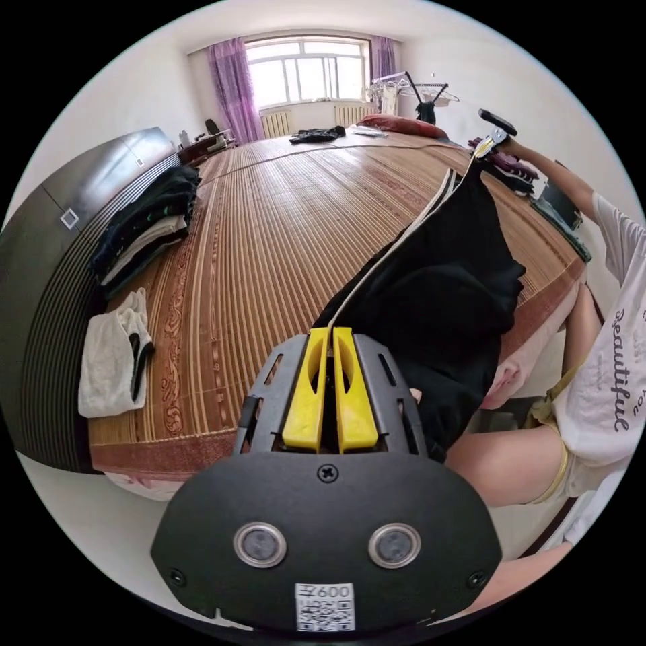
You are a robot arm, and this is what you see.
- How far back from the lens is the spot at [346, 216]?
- The spot at [346, 216] sits about 55.7 cm away.
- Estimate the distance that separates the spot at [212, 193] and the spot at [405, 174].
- My estimate is 100.6 cm.
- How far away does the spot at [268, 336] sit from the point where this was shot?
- Around 36.6 cm.
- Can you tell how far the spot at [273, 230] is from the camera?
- 53.5 cm from the camera.
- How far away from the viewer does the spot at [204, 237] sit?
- Close to 55.5 cm.
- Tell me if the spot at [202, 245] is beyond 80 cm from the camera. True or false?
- False
